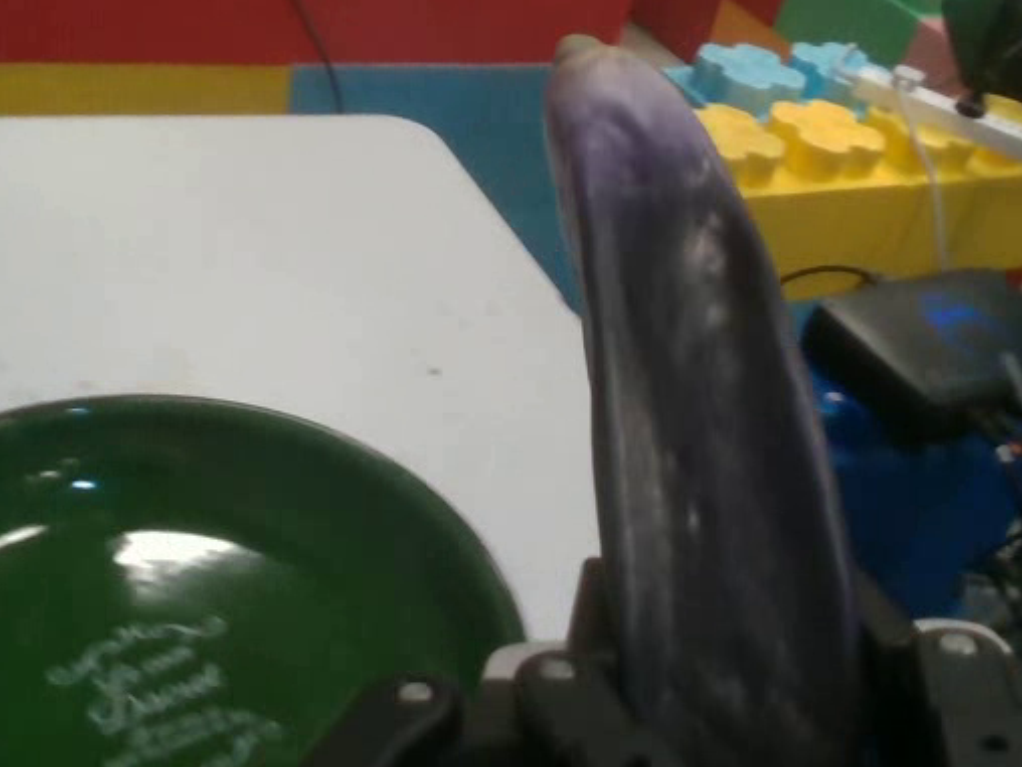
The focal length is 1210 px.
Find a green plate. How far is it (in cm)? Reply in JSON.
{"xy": [121, 602], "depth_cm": 39.4}
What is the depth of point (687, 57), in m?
2.412
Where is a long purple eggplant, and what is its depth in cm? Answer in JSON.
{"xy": [725, 548], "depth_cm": 15.4}
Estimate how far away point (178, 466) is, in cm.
42.7
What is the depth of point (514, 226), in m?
1.161
